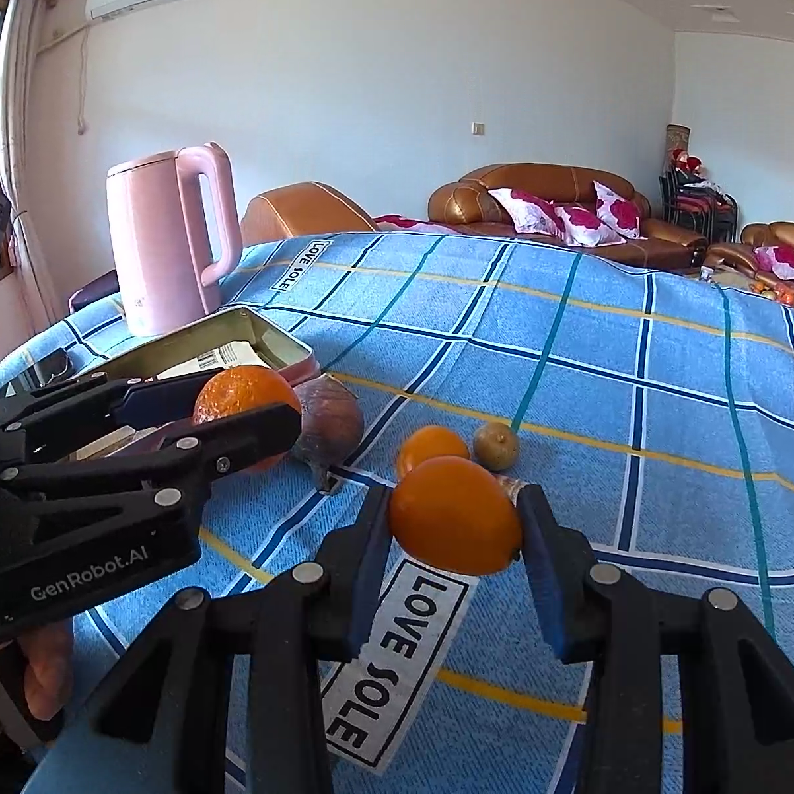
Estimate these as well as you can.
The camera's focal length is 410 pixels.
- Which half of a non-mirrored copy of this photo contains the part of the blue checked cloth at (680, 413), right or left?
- Right
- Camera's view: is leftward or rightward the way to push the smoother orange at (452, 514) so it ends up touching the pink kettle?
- Leftward
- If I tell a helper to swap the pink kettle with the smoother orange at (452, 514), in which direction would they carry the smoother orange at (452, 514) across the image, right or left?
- Left
